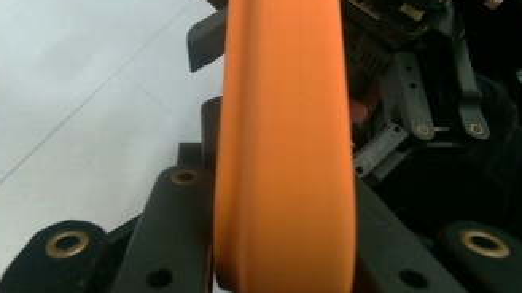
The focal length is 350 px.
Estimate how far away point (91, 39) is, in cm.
31.0
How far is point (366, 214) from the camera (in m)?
0.07
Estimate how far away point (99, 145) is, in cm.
25.6
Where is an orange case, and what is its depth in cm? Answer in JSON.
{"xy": [285, 230], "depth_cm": 5.4}
